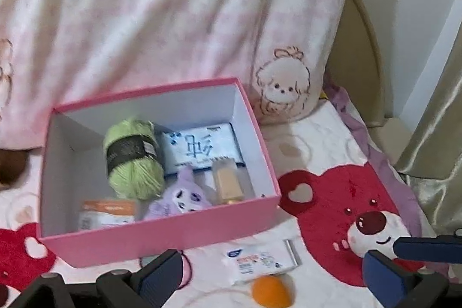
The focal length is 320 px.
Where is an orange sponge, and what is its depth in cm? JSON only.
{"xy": [272, 292], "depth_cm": 36.4}
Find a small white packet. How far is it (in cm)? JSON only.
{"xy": [260, 261], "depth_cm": 39.4}
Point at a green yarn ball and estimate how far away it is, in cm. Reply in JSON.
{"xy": [132, 156], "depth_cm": 38.5}
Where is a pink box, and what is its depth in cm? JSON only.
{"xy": [164, 234], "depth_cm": 34.5}
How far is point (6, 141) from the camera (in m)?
0.367
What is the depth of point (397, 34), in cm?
72.9
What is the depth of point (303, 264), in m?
0.414
